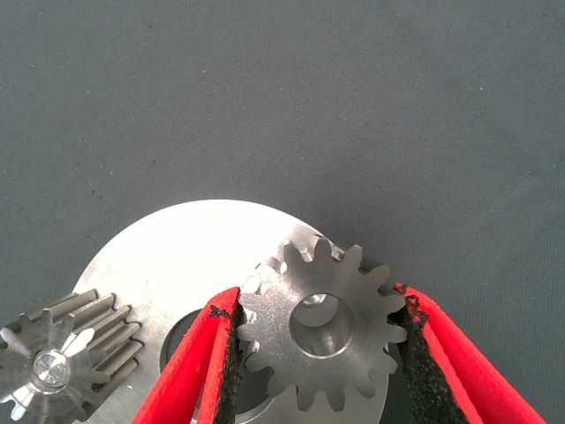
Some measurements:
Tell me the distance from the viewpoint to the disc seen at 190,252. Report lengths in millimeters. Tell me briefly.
The disc seen at 190,252 appears at a camera distance of 136 millimeters.
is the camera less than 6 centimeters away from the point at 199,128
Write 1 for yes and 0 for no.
0
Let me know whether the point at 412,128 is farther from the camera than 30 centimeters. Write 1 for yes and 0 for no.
0
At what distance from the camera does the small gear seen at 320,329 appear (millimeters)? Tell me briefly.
From the lens, the small gear seen at 320,329 is about 90 millimeters away.
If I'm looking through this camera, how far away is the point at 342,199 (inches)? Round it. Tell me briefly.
The point at 342,199 has a depth from the camera of 6 inches.
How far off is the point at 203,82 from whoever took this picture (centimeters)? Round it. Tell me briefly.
Seen from the camera, the point at 203,82 lies at a depth of 14 centimeters.
